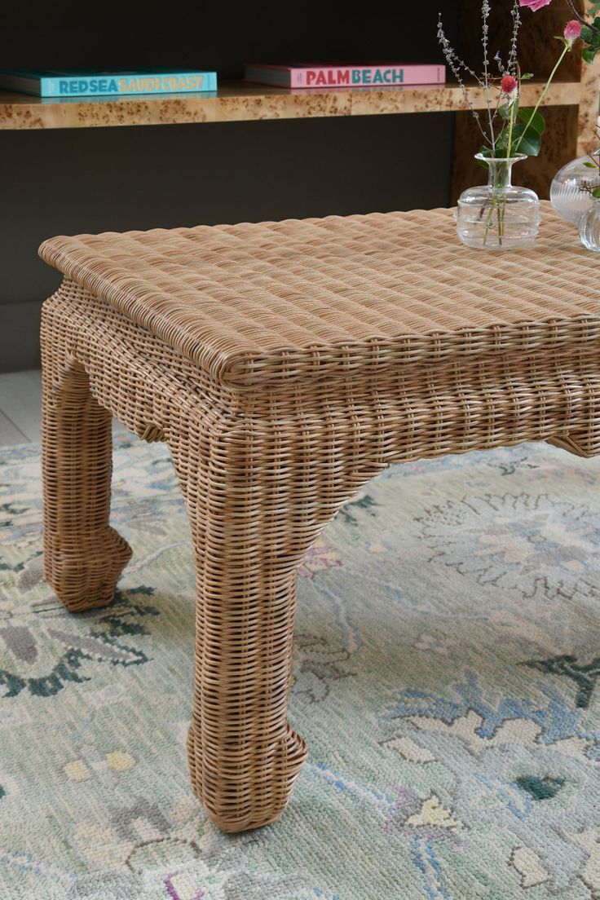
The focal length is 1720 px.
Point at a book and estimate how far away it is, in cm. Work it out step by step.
Location: (345, 75)
Edges: (244, 72), (445, 75)
Apparent span = √((445 - 244)² + (75 - 72)²) = 201 px
Actual span ≈ 38.2 cm
Distance = focal length × actual span / apparent span = 1720 × 38.2 / 201 = 326.9 cm
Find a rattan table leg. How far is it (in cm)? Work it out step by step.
Location: (242, 624)
Edges: (238, 430), (245, 827)
Apparent span = √((245 - 238)² + (827 - 430)²) = 397 px
Actual span ≈ 42.6 cm
Distance = focal length × actual span / apparent span = 1720 × 42.6 / 397 = 184.6 cm
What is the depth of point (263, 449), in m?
1.796
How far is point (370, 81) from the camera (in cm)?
326.5
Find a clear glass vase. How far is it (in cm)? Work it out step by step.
Location: (498, 209)
Edges: (494, 249), (505, 156)
Apparent span = √((505 - 494)² + (249 - 156)²) = 94 px
Actual span ≈ 12.3 cm
Distance = focal length × actual span / apparent span = 1720 × 12.3 / 94 = 225.1 cm
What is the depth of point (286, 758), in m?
1.895
